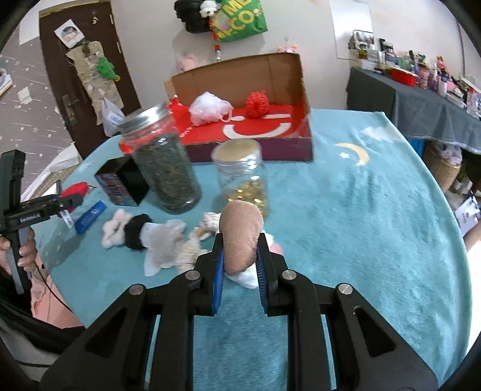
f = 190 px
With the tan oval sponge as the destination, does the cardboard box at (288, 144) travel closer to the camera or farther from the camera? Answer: closer
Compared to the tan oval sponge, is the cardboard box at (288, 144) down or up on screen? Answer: up
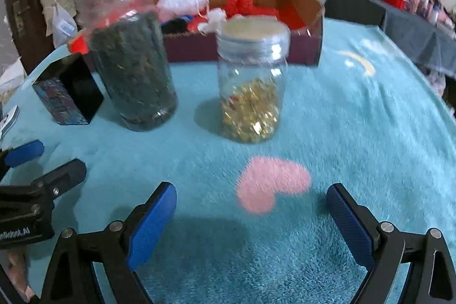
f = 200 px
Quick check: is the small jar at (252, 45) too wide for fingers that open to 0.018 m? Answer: yes
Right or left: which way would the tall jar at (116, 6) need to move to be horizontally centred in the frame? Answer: right
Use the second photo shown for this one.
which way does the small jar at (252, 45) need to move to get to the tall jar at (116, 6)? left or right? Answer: left
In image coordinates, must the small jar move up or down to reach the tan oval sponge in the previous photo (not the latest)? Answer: down
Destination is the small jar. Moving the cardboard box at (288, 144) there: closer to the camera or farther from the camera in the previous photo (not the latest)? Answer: closer
